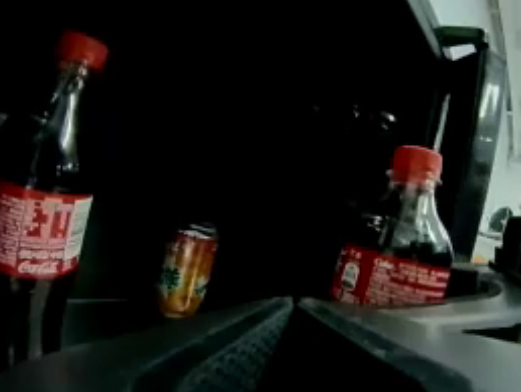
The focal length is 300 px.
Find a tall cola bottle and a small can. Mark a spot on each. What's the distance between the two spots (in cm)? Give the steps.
Tall cola bottle: pixel (29, 215), depth ≈ 11.4 cm
Small can: pixel (184, 271), depth ≈ 32.8 cm
Difference in the image plane ≈ 10.5 cm
Depth difference = 32.8 − 11.4 = 21.4 cm
Total distance = √(difference in the image plane² + depth difference²) = √(10.5² + 21.4²) = 23.8 cm
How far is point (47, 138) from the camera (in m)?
0.124
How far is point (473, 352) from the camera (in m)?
0.064
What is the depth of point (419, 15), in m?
0.206
